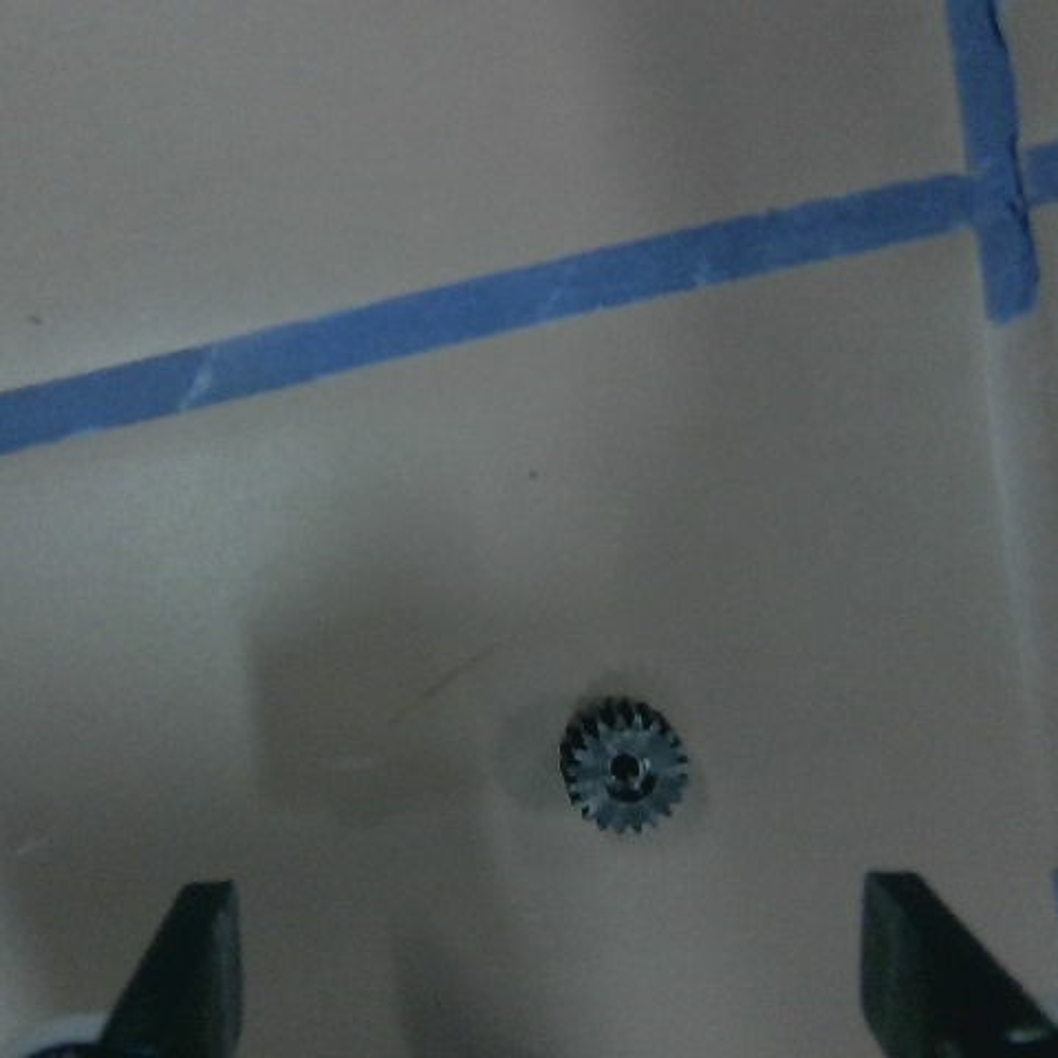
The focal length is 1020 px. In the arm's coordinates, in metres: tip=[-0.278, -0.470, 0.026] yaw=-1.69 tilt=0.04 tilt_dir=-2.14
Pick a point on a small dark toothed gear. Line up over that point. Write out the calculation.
Small dark toothed gear: at (622, 754)
Going straight down, the gripper lands at: (525, 820)
Offset right in the image ≈ 0.016 m
Offset up in the image ≈ 0.014 m
Image right, in the arm's axes = (cos(yaw), sin(yaw)) = (cos(-1.69), sin(-1.69)) = (-0.119, -0.993)
Image up, in the arm's axes = (-sin(yaw), cos(yaw)) = (0.993, -0.119)
Move = offset right × image right + offset up × image up = 0.016 × (-0.119, -0.993) + 0.014 × (0.993, -0.119) = (0.012, -0.018) m
New position = tip + move = (-0.278, -0.470) + (0.012, -0.018) = (-0.266, -0.488) m
Distance to move = √(0.012² + (-0.018)²) = 0.022 m
Lined up before the move (within 0.02 m)? 0.022 ≥ 0.02, so no
